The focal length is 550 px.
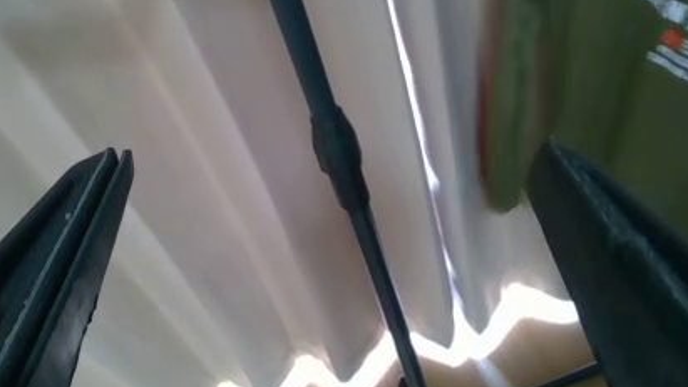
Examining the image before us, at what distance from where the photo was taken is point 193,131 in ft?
2.22

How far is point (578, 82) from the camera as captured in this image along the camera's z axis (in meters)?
0.62

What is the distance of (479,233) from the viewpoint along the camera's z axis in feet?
3.01

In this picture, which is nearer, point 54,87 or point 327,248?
point 54,87

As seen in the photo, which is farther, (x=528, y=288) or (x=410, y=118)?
(x=528, y=288)

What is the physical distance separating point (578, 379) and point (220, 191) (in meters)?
0.76

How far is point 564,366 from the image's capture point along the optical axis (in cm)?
108.1

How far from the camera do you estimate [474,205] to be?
33.91 inches

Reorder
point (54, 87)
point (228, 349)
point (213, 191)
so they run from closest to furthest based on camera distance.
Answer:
point (54, 87)
point (213, 191)
point (228, 349)

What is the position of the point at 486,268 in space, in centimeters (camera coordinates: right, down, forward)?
(24.9, 13.4, 100.6)

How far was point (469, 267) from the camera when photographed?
0.97 m

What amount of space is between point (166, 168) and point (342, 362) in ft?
1.96

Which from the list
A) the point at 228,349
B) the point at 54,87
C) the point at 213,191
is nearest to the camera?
the point at 54,87

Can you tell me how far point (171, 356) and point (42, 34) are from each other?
70.5 cm

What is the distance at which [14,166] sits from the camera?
0.65m

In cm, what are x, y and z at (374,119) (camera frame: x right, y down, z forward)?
(3.5, -9.6, 70.6)

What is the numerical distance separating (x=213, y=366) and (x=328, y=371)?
243 mm

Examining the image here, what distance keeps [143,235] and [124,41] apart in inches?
11.60

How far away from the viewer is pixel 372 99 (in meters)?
0.68

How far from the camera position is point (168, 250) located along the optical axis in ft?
2.59

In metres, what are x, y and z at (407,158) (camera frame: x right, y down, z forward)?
(0.083, -0.049, 0.758)

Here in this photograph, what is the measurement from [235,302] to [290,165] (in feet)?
1.10

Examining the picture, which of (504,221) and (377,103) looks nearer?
(377,103)
